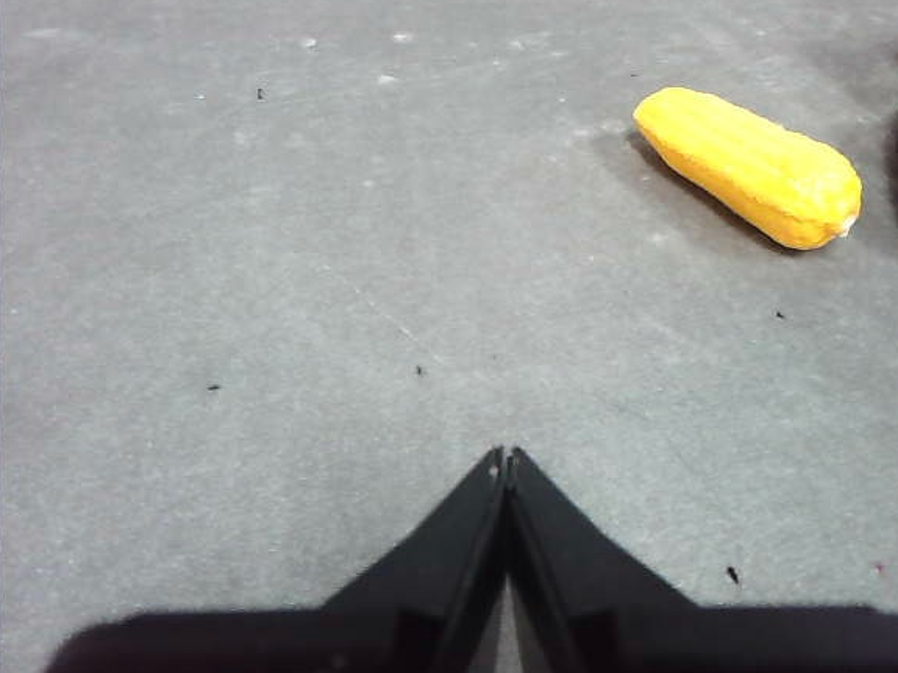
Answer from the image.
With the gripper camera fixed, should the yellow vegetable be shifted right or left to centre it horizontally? left
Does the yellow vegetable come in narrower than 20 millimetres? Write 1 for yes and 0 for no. 0
